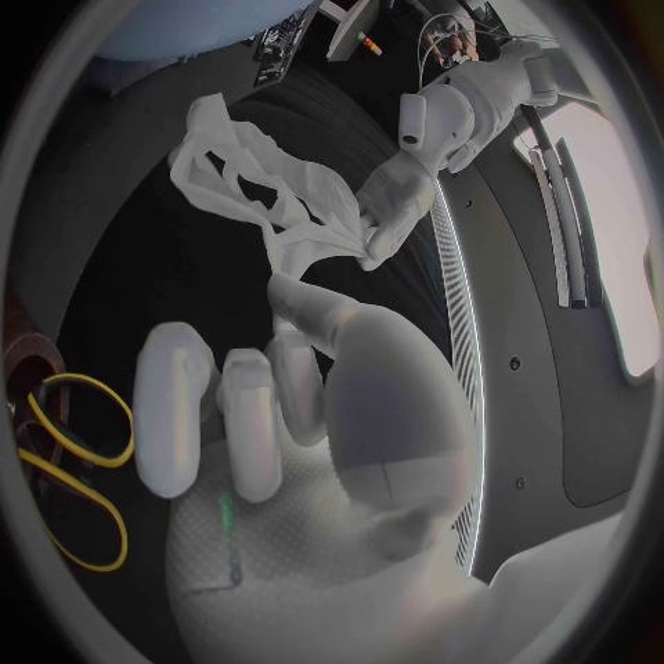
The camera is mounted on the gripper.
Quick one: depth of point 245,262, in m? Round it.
approx. 0.51m
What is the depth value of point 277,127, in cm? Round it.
approx. 67cm
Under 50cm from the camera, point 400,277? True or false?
false
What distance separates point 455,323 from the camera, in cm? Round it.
approx. 130cm
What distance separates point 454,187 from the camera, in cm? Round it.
approx. 147cm
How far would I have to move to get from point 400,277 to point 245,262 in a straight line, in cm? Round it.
approx. 83cm
